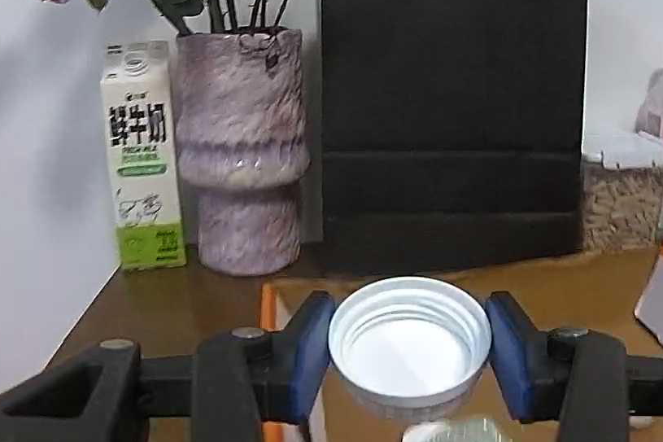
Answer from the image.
Which should you avoid if you want the larger object, the milk carton at (141, 158) or the white screw cap at (410, 353)?
the white screw cap
Turning the picture 90 degrees clockwise into portrait, which half would hold the black paper bag at (455, 109), the top or bottom?
bottom
Answer false or true: the milk carton at (141, 158) would be the longer one if set beside the white screw cap at (410, 353).
true
